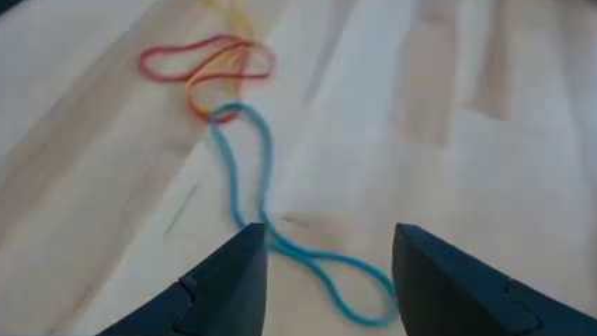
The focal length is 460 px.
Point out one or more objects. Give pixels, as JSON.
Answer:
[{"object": "blue band", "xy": [269, 222]}, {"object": "red band", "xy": [193, 56]}]

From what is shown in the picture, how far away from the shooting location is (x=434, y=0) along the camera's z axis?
0.401m

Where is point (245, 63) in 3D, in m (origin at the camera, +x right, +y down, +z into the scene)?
(-0.033, -0.065, 0.287)

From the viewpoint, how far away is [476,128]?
301 millimetres

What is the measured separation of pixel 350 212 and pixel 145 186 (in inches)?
3.98

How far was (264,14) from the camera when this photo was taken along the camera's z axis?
0.326 metres

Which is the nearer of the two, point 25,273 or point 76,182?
point 25,273

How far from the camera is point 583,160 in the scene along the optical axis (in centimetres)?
30.6

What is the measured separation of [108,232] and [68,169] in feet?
0.130

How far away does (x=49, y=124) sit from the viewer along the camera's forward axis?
0.734 ft

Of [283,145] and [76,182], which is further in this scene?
[283,145]

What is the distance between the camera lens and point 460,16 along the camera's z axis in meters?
0.395

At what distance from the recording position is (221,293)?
71 mm

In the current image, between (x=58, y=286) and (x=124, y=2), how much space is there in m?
0.196

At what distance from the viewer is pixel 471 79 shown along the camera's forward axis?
33.7 centimetres

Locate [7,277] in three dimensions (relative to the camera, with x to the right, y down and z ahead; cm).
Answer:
(-11.2, 4.2, 17.5)

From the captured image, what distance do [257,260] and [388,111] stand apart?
8.69 inches

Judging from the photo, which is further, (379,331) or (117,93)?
(117,93)
